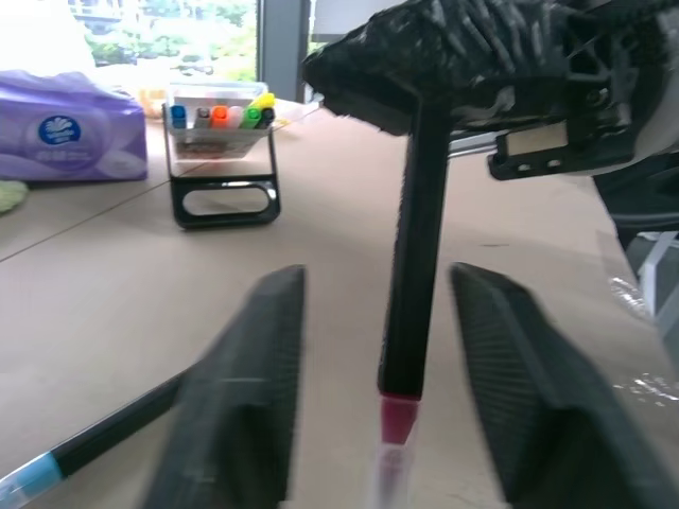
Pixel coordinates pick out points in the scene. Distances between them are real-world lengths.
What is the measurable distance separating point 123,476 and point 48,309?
0.372 ft

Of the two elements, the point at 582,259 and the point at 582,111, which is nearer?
the point at 582,111

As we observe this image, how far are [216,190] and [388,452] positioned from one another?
10.30 inches

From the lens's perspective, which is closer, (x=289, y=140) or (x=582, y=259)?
(x=582, y=259)

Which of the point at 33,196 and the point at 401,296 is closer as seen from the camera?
the point at 401,296

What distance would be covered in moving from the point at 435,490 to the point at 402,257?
99 mm

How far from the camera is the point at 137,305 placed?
22.4cm

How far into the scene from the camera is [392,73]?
103mm

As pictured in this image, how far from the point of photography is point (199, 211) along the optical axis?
12.14 inches

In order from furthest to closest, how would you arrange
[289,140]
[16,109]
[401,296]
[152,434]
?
[289,140] → [16,109] → [152,434] → [401,296]

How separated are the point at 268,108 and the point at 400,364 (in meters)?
0.23

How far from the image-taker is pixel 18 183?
29.5cm

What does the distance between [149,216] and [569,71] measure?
29.1 cm

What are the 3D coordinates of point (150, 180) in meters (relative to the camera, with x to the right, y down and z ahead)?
(-0.164, -0.067, 0.362)

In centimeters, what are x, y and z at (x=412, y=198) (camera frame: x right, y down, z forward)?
(1.8, -1.4, 10.3)

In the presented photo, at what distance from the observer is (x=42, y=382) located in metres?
0.17

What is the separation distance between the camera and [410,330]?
97 millimetres

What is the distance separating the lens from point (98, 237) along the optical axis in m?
0.28

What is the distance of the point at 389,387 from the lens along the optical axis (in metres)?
0.10

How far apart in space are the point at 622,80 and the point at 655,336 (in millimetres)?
205

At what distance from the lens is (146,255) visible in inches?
10.67

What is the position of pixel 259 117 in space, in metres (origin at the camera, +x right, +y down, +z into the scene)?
(-0.054, -0.096, 0.284)

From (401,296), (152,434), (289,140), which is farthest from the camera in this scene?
(289,140)
